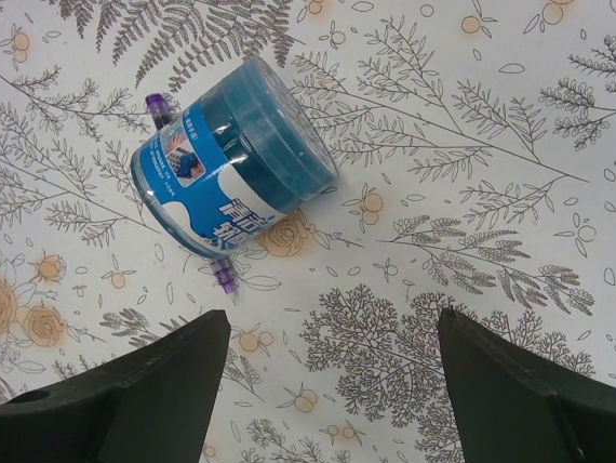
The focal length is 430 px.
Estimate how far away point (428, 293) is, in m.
0.224
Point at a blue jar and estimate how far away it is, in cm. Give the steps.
Position in the image: (241, 157)
Edge pixels: (189, 107), (271, 226)
Apparent span = sqrt((271 - 189)^2 + (226 - 107)^2) = 145 px
Actual span ≈ 6.0 cm
Depth = focal length * actual span / apparent span = 430 * 6.0 / 145 = 17.8 cm
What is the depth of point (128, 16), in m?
0.233
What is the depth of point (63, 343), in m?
0.269
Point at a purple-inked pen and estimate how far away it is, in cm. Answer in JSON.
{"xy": [222, 267], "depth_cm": 23.6}
